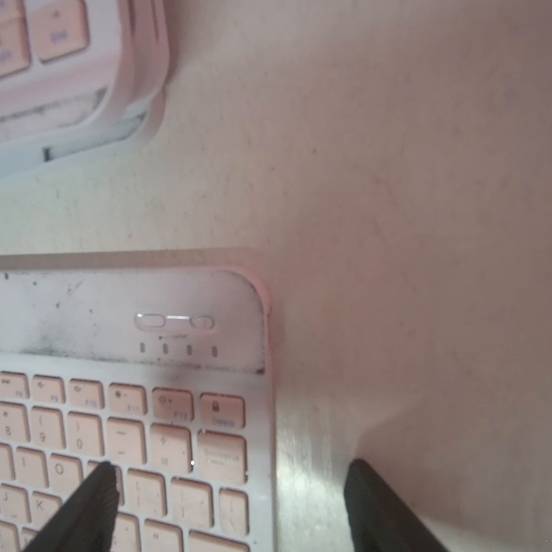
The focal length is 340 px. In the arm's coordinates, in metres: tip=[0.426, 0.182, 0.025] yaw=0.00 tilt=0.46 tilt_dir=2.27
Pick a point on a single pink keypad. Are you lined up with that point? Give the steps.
Single pink keypad: at (25, 432)
Spot straight below the gripper: (245, 454)
Error right in the image ≈ -0.090 m
Error up in the image ≈ -0.007 m (as if seen from straight overhead; perspective puts the point's pixel above the landing spot)
Image right, in the arm's axes = (cos(yaw), sin(yaw)) = (cos(0.00), sin(0.00)) = (1.000, 0.000)
Image up, in the arm's axes = (-sin(yaw), cos(yaw)) = (0.000, 1.000)
Move = error right × image right + error up × image up = -0.090 × (1.000, 0.000) + (-0.007) × (0.000, 1.000) = (-0.090, -0.007) m
Target = tip + move = (0.426, 0.182) + (-0.090, -0.007) = (0.336, 0.175) m
Distance to move = √((-0.090)² + (-0.007)²) = 0.090 m
Lined up (within 0.02 m)? 0.090 ≥ 0.02, so no
